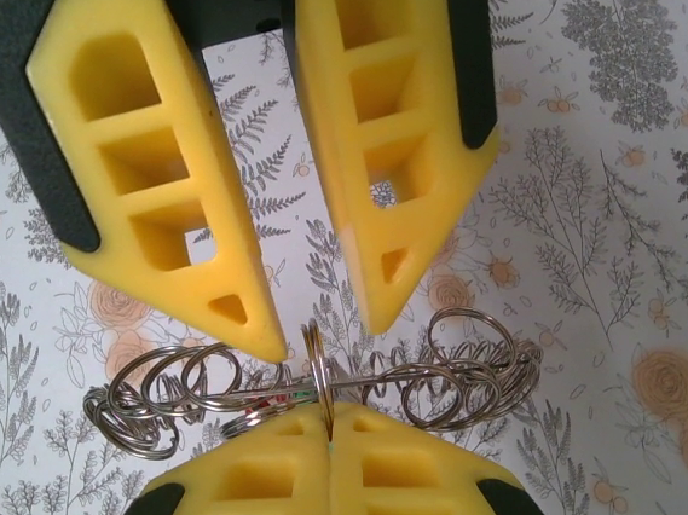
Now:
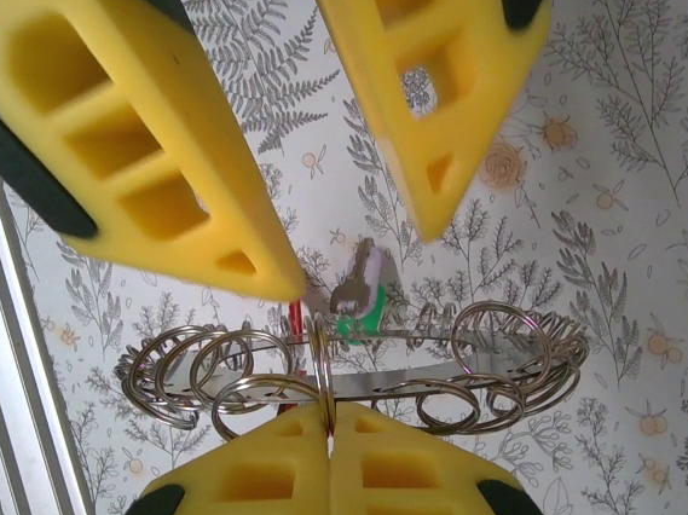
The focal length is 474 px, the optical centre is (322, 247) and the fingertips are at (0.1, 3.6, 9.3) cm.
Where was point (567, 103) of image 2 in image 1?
[510, 246]
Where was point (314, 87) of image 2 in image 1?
[280, 205]
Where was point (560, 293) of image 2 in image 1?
[507, 429]
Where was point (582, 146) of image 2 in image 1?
[524, 286]
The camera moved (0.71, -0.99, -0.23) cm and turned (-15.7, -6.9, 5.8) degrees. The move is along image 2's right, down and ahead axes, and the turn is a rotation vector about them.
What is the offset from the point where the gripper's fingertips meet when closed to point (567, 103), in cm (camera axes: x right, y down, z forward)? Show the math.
Same point in image 1: (510, 246)
Lens distortion: small, but the parallax is too slight for a reliable depth
Depth by eye ≈ 28.1 cm
Right of the camera ≈ 14.7 cm
Down from the camera ≈ -8.6 cm
Offset = (right, down, depth) - fingertips = (14.7, -8.6, 28.1) - (0.1, 3.6, 9.3) = (14.6, -12.2, 18.8) cm
Would closing now pinch that exact spot? no
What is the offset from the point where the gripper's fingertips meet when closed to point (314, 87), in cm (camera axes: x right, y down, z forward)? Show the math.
Same point in image 1: (280, 205)
Lens distortion: small
Without the rotation = (280, 205) rotated by (15.7, 6.9, -5.8) degrees = (325, 70)
Shift in y = 70 - 87 = -17 px
Pixels from centre = 70 - 247 = -177 px
Depth = (focal length * move down - pixels from centre * move ahead) / shift = (474 * (-0.99) - (-177) * (-0.23)) / (-17) = (-469.26 - 40.71) / (-17) = -509.97 / (-17) = 30.0 cm
Right of the camera = (x - centre x) * depth / focal length = (314 - 322) * 30.0 / 474 = -0.5 cm
Down from the camera = (y - centre y) * depth / focal length = (87 - 247) * 30.0 / 474 = -10.1 cm
Offset = (right, down, depth) - fingertips = (-0.5, -10.1, 30.0) - (0.1, 3.6, 9.3) = (-0.6, -13.7, 20.7) cm
Would closing now pinch that exact spot? no
